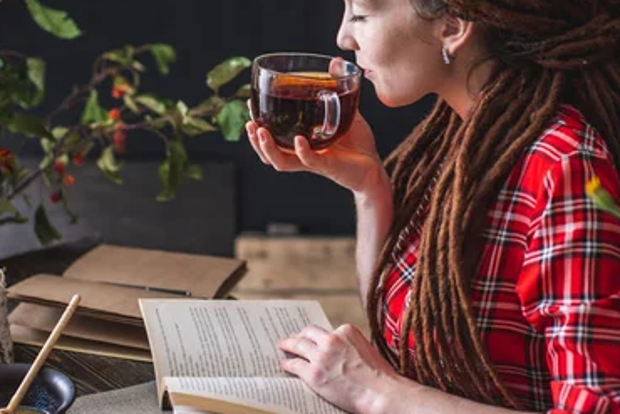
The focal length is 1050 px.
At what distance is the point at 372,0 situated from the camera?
1.34 metres

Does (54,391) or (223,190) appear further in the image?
(223,190)

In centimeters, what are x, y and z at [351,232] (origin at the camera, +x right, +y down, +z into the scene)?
(11, 7, 294)

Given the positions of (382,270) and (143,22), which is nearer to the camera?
(382,270)

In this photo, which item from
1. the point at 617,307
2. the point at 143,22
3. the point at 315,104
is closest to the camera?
the point at 617,307

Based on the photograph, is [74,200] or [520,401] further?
[74,200]

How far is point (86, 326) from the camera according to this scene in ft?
4.77

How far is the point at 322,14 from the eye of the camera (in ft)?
9.05

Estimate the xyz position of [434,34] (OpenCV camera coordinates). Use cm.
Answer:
(16, -22, 134)

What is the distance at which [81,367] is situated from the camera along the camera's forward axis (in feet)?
4.47

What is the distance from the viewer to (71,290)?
4.88ft

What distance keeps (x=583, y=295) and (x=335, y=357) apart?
0.31 metres

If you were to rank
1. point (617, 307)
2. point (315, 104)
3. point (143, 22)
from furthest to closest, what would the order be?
point (143, 22) → point (315, 104) → point (617, 307)

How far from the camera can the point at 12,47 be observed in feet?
9.03

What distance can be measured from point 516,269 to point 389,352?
0.85 ft

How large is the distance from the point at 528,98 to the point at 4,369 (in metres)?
0.70

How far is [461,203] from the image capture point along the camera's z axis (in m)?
1.27

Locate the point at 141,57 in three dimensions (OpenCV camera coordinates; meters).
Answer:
(-0.44, -0.39, 2.77)

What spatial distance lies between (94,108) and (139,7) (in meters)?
0.73

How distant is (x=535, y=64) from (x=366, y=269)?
446 millimetres

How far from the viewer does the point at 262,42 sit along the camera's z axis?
2.79 meters

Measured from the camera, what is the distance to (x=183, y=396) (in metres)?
1.17

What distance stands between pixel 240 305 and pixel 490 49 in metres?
0.49
